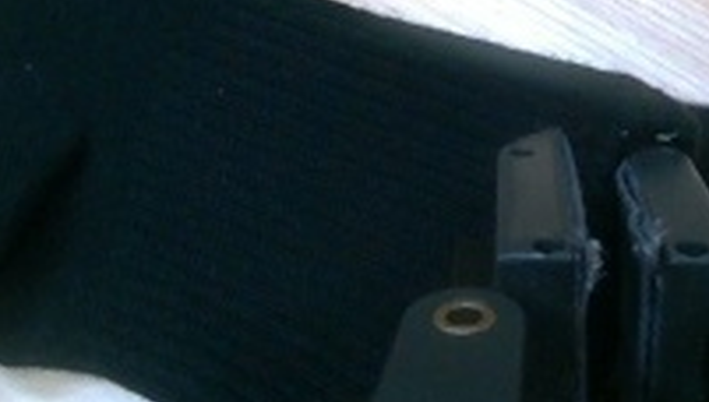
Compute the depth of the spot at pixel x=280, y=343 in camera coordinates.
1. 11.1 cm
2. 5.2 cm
1.
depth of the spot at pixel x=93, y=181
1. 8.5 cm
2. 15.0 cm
2.
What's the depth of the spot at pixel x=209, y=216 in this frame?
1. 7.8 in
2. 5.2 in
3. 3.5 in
2.
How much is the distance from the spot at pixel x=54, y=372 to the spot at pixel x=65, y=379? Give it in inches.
0.1 in.
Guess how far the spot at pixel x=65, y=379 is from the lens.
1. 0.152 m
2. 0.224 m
1.
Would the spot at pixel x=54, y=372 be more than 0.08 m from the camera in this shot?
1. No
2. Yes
2.
